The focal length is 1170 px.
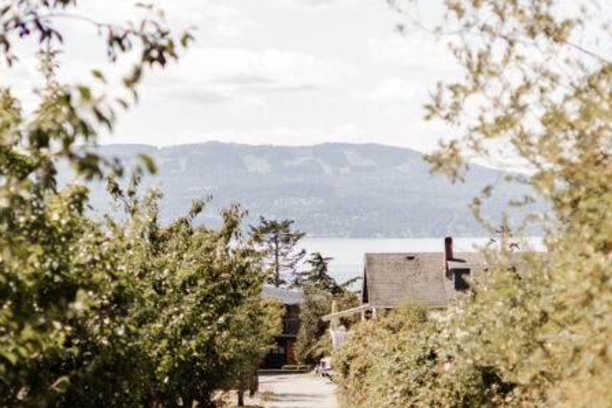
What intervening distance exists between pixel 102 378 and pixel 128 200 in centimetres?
1394

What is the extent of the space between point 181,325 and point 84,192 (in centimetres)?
1388

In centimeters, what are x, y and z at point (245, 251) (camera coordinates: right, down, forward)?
(-204, 159, 3948)

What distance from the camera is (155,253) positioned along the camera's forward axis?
30.7 m

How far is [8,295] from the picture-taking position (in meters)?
12.7

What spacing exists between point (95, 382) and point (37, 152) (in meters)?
11.2

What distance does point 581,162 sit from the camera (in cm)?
1171

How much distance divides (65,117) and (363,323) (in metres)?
38.1

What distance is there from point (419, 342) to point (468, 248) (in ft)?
26.6

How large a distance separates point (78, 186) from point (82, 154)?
5.92 meters

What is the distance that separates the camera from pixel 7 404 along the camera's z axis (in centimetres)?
1607

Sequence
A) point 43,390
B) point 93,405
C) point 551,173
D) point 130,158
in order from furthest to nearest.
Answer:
point 93,405 → point 43,390 → point 551,173 → point 130,158

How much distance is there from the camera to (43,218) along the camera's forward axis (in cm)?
1334

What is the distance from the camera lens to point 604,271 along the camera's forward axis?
9.82 meters

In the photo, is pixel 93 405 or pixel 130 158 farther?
pixel 93 405

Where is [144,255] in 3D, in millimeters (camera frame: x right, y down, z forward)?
(-3817, 1211, 27520)

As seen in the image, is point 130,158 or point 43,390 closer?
point 130,158

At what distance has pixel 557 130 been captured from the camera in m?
12.4

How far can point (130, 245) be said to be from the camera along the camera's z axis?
2350cm

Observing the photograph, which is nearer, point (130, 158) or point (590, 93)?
point (130, 158)

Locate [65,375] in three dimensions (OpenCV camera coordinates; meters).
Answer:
(-3.73, 2.66, 18.01)

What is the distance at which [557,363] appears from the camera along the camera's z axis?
14.8 m

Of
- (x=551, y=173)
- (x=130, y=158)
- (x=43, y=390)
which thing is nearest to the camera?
(x=130, y=158)
